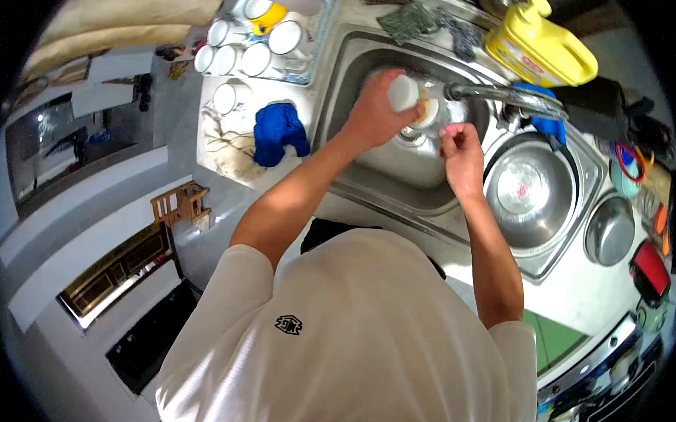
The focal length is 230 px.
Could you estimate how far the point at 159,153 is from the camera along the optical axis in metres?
1.454

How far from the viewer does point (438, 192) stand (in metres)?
0.605

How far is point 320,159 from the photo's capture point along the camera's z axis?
0.329 m

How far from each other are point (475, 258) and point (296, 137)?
458 mm

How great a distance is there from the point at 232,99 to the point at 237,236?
0.364 meters

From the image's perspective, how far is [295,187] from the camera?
1.024 feet

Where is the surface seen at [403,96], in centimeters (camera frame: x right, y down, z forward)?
(10.1, -18.2, 31.6)

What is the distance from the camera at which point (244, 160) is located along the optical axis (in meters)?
0.570

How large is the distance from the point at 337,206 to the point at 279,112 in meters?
0.268

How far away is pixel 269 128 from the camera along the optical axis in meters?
0.485

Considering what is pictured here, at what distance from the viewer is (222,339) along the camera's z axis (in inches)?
6.22

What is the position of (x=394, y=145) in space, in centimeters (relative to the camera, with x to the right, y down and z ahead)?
(16.3, -18.9, 62.2)

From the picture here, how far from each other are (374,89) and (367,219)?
0.310 m

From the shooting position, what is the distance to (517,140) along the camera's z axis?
0.358 meters

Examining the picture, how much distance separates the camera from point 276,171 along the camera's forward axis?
58.8 centimetres

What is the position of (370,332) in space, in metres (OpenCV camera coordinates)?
(0.031, 0.116, 0.193)
